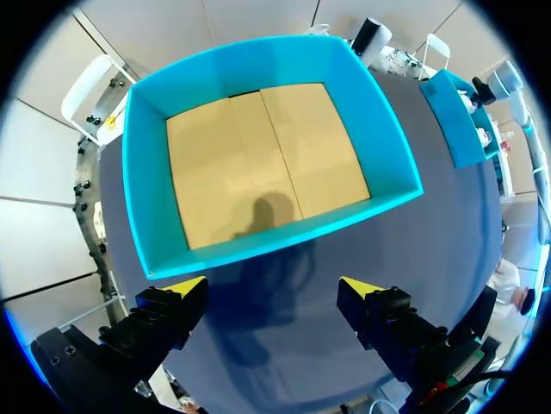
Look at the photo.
<question>How far is the spot at (257, 237) from where the picture was taken?
Options: 1242 millimeters | 729 millimeters | 251 millimeters | 428 millimeters</question>
<answer>251 millimeters</answer>
<question>Can you tell how far the spot at (163, 143) is from the camera?
Options: 521 millimeters | 287 millimeters</question>
<answer>287 millimeters</answer>
<question>Quick one: depth of the spot at (430, 205)?
Options: 338 millimeters | 544 millimeters | 876 millimeters</question>
<answer>338 millimeters</answer>
<question>depth of the spot at (301, 108)
Options: 321 millimeters | 956 millimeters | 554 millimeters</question>
<answer>321 millimeters</answer>
